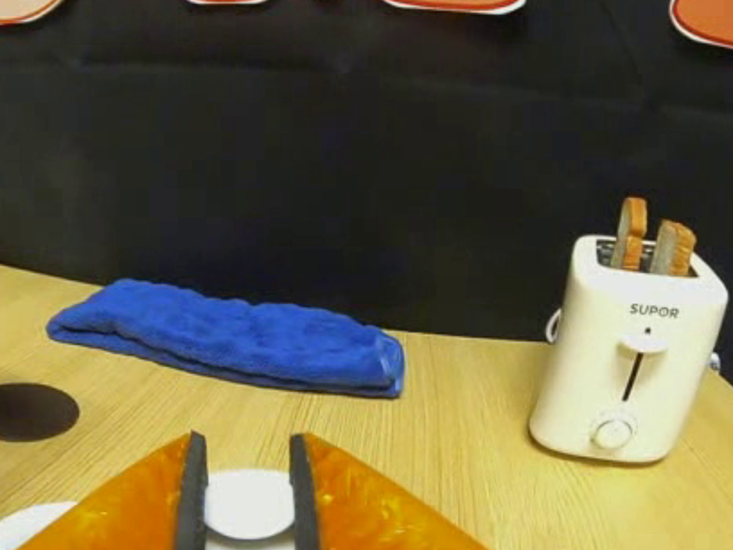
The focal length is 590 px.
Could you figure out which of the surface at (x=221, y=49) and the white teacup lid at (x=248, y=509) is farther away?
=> the surface at (x=221, y=49)
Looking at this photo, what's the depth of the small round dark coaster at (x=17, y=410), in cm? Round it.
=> 40 cm
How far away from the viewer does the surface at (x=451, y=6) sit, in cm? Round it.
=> 49 cm
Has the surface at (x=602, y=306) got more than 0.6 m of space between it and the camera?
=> nope
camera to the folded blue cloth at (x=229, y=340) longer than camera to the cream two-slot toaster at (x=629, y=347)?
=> yep
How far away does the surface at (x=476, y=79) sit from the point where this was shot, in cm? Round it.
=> 52 cm
